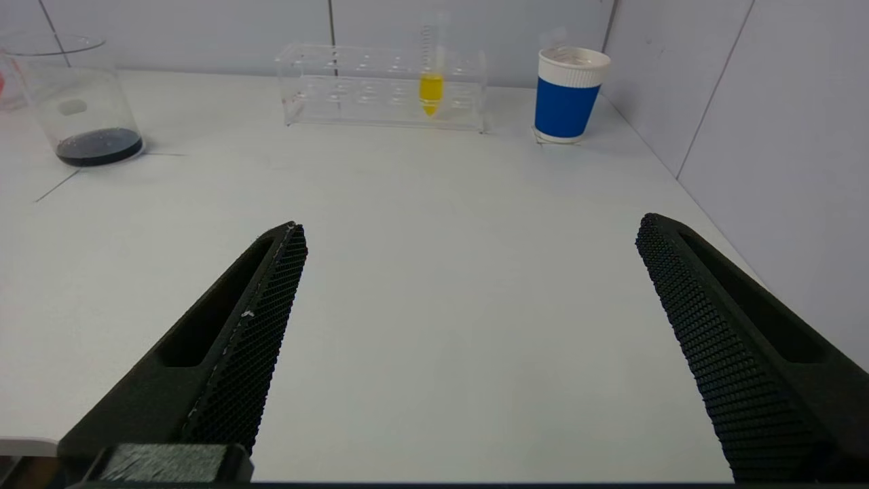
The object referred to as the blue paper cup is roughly 10.8 cm long.
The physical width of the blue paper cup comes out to 6.2 cm.
